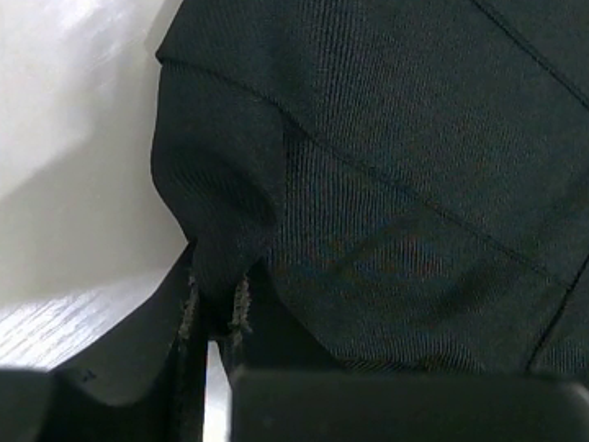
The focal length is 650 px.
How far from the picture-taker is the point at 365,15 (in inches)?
5.89

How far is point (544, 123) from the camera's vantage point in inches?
7.68

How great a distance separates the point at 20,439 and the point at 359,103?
133mm

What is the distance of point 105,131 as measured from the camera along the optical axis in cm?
13.1

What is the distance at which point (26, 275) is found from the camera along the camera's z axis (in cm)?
13.5

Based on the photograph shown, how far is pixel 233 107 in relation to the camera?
0.437 feet

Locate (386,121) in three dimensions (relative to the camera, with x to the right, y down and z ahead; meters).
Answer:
(0.023, -0.025, 0.163)

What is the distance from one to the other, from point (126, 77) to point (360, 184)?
65mm

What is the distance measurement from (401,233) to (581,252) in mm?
83

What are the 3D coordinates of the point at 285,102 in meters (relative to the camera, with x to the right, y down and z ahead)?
(-0.002, -0.027, 0.143)

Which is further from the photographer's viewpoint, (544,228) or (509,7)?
(544,228)

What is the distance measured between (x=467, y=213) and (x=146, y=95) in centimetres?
10.0

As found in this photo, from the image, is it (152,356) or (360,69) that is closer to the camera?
(152,356)

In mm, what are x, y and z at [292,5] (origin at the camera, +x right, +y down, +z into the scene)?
(-1, -46, 137)

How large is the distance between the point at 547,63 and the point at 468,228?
5.3cm

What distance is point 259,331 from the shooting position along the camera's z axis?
0.09m

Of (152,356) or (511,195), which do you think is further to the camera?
(511,195)

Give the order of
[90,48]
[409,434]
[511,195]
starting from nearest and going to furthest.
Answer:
[409,434] → [90,48] → [511,195]

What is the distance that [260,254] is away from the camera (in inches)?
5.65

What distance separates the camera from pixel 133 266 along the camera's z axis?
14.6cm

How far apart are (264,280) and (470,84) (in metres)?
0.09

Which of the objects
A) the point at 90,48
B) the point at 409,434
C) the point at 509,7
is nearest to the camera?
the point at 409,434

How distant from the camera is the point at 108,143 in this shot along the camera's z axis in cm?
13.2
